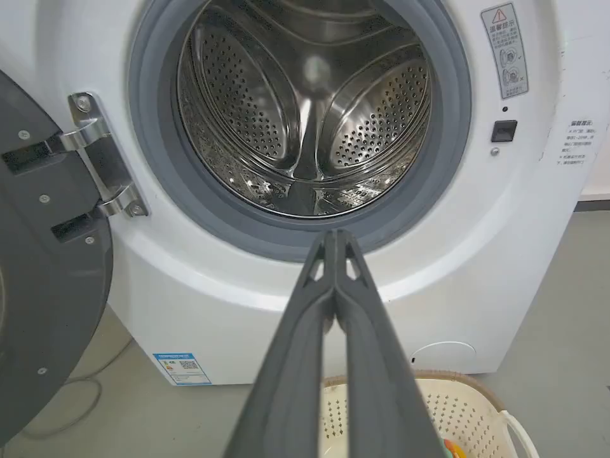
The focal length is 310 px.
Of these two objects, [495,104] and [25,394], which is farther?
[25,394]

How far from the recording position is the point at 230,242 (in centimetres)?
41.5

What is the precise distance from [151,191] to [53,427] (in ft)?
1.91

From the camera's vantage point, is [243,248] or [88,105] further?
[243,248]

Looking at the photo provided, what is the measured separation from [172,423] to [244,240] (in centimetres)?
42.5

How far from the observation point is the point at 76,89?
1.021 feet

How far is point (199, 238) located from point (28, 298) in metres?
0.17

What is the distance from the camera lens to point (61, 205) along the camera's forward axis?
312mm

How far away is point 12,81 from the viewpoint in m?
0.27

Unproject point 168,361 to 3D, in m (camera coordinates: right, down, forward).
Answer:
(-0.235, 0.230, 0.568)

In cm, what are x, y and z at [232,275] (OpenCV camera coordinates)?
(-10.1, 6.5, 45.2)

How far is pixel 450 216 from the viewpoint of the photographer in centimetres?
36.2

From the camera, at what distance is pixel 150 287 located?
44.9 centimetres

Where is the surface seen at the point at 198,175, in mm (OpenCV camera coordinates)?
(-137, -69, 420)

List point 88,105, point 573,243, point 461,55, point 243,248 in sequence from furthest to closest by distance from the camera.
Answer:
point 573,243, point 243,248, point 88,105, point 461,55

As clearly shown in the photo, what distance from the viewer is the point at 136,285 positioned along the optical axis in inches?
17.68

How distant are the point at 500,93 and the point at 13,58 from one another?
43.9 centimetres

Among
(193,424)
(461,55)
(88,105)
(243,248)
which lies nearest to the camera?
(461,55)

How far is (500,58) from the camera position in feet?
0.84

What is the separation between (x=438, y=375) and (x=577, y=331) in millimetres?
423

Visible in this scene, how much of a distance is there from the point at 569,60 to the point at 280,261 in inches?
14.91

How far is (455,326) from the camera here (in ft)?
1.50

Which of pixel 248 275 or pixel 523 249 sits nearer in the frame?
pixel 523 249
